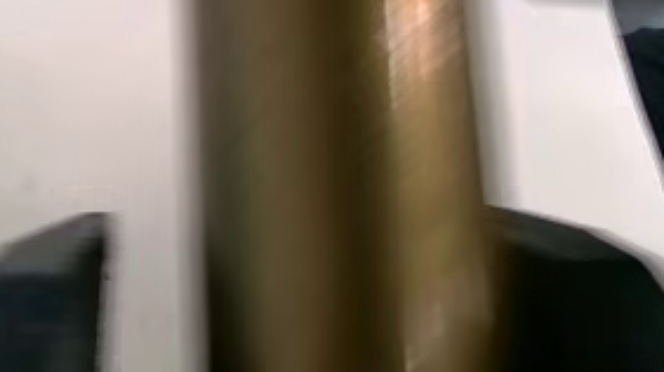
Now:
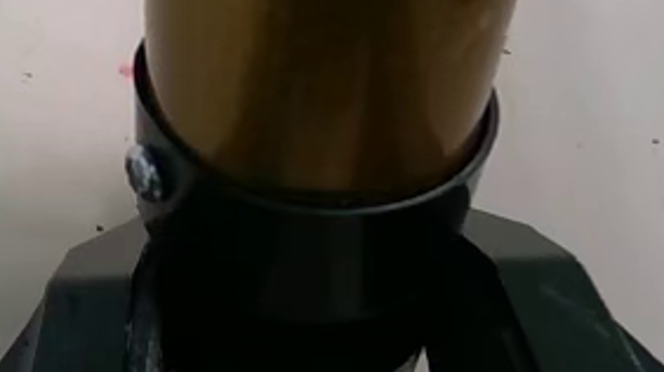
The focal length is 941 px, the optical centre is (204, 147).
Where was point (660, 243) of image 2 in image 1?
out of view
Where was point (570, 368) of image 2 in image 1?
on the gripper
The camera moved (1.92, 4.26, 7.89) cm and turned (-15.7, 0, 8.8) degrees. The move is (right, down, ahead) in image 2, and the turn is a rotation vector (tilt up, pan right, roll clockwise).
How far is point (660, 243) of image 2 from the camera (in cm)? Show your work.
Match in image 1: out of view, so can't triangulate
Depth ≈ 12.1 cm
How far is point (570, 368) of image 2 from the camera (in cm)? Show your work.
Match in image 1: it moves with the camera, so can't triangulate
Depth ≈ 6.5 cm
